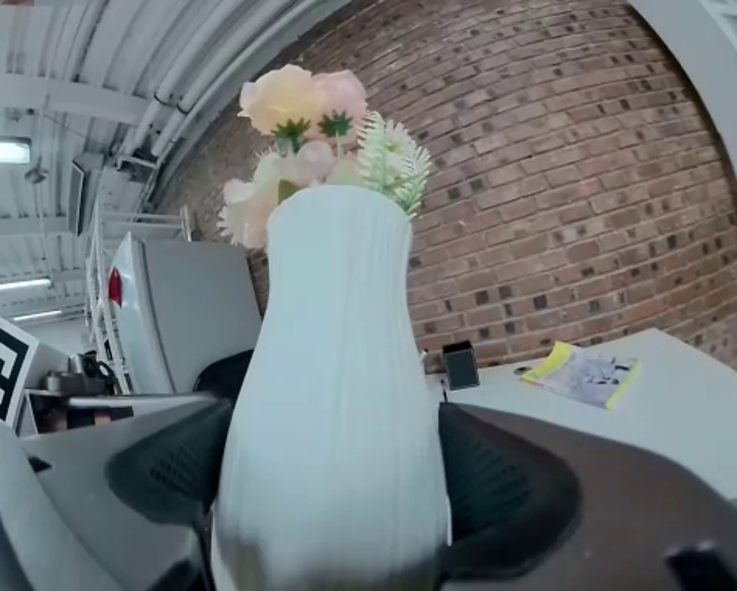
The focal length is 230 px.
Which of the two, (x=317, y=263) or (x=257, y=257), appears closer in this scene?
(x=317, y=263)

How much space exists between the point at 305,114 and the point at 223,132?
66.71 inches

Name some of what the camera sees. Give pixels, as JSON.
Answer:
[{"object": "vase", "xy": [330, 412]}]

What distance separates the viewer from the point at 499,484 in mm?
52

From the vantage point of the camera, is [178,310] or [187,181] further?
[187,181]

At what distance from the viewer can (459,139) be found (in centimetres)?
69.1

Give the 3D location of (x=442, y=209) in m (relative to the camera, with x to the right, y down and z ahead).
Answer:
(0.250, -0.285, 0.754)

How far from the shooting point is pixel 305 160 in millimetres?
91

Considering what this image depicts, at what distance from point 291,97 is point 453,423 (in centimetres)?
14.3

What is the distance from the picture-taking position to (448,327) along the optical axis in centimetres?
79.6

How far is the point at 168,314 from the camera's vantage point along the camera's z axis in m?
0.656

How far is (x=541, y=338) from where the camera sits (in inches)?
26.51

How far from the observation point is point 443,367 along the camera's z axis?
815mm

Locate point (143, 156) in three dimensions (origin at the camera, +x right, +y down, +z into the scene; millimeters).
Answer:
(-1673, -1087, 1149)

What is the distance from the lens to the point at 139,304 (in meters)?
0.579

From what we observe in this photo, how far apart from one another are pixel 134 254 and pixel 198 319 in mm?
339

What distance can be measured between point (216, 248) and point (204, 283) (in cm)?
19.3
